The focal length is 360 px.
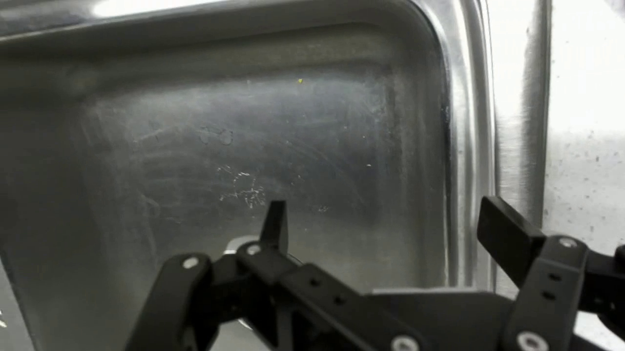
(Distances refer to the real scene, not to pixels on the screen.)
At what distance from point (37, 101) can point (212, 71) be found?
15.8cm

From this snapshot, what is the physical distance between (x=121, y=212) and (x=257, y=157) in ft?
0.598

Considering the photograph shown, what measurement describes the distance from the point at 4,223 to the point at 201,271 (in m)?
0.308

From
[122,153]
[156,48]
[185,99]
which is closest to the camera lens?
[156,48]

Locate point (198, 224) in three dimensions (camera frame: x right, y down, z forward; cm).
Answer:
(-13.3, 6.0, 40.4)

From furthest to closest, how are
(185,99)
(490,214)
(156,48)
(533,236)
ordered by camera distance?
(185,99) > (156,48) > (490,214) > (533,236)

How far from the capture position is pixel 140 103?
0.371 meters

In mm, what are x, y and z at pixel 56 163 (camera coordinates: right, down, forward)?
(-257, -8, 353)

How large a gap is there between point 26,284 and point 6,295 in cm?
1.5

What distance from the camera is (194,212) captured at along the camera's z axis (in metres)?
0.401

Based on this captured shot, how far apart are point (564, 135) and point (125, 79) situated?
37.6 cm

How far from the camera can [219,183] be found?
38.5 cm

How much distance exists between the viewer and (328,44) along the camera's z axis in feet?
1.048

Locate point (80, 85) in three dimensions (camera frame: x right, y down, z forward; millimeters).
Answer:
(-237, -87, 360)

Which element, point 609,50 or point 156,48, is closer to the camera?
point 609,50

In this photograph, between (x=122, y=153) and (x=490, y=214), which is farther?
(x=122, y=153)

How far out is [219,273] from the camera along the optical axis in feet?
0.358

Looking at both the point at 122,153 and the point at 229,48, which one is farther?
the point at 122,153

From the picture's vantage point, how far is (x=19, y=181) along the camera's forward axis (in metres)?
0.316

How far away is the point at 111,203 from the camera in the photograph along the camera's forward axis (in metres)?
0.410

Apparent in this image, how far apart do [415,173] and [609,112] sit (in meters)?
0.166

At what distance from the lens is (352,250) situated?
38.1 centimetres

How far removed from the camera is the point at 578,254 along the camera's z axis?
0.104 metres
